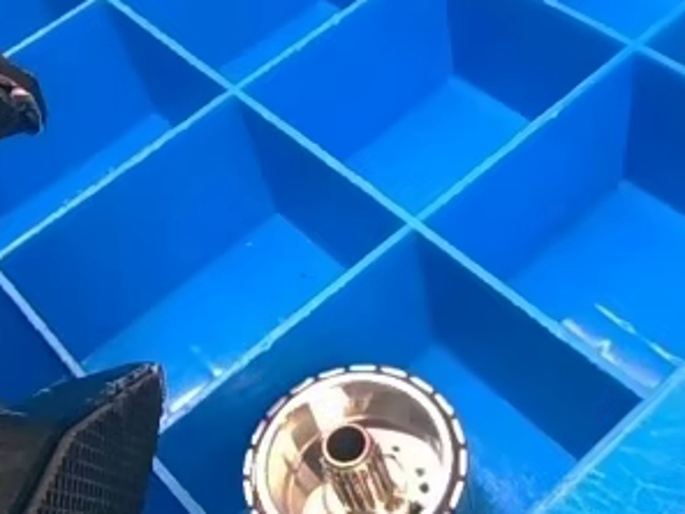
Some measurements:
Operator: Report the point-to-point distance between the spot at 304,223 and the spot at 174,195.
1) 2.8 cm 2) 1.4 cm
Robot: 1
Operator: Report the depth value at the spot at 221,15.
1) 100.6 cm 2) 209.9 cm 3) 48.2 cm 4) 23.1 cm
Robot: 4
Operator: What's the distance from my viewpoint to the spot at 304,223?
1) 9.5 cm 2) 13.6 cm 3) 19.5 cm
Robot: 3
Operator: Where along the depth axis is the metal roller seen at 355,489, counting from the camera?
1) 6.5 cm 2) 14.1 cm
Robot: 2
